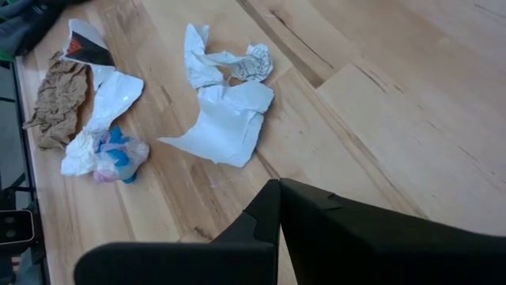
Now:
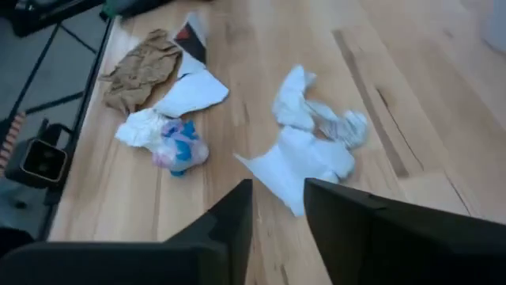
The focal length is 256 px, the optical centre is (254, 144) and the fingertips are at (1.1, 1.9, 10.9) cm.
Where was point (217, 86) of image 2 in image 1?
[132, 81]
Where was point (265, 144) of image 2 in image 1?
[193, 115]
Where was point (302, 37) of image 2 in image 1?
out of view
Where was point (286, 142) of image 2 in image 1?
[205, 104]
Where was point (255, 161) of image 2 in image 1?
[187, 135]
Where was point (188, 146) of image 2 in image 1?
[121, 151]
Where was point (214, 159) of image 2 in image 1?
[155, 151]
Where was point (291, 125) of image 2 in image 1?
[203, 86]
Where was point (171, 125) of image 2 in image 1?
[97, 139]
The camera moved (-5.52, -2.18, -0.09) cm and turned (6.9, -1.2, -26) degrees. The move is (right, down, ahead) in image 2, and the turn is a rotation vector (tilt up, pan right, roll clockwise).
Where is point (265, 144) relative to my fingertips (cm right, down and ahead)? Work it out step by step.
In image 1: (193, 115)
Lens distortion: small
With the camera's turn undone = (193, 115) rotated by (-6.9, 1.2, 26) degrees = (211, 123)
Parallax in x = 211 - 265 = -54 px
Pixels from centre = 211 - 254 = -43 px
Depth = (focal length * move right - pixels from centre * move ahead) / parallax = (256 * (-5.52) - (-43) * (-0.09)) / (-54) = (-1413.12 - 3.87) / (-54) = -1416.99 / (-54) = 26.2 cm
Right of the camera = (x - centre x) * depth / focal length = (265 - 254) * 26.2 / 256 = 1.1 cm
Down from the camera = (y - centre y) * depth / focal length = (144 - 144) * 26.2 / 256 = 0.0 cm
From the fingertips = (right, down, depth) - fingertips = (1.1, 0.0, 26.2) - (1.1, 1.9, 10.9) = (0.0, -1.9, 15.3) cm
If I closed now, would that point be between the fingertips? no
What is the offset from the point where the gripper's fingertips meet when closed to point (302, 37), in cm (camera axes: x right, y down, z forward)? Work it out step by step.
In image 1: out of view, so can't triangulate
Depth ~ 32.2 cm
Right of the camera = (x - centre x) * depth / focal length = (302 - 254) * 32.2 / 256 = 6.0 cm
Down from the camera = (y - centre y) * depth / focal length = (37 - 144) * 32.2 / 256 = -13.5 cm
From the fingertips = (right, down, depth) - fingertips = (6.0, -13.5, 32.2) - (1.1, 1.9, 10.9) = (4.9, -15.4, 21.3) cm
If I closed now, would that point be between the fingertips? no
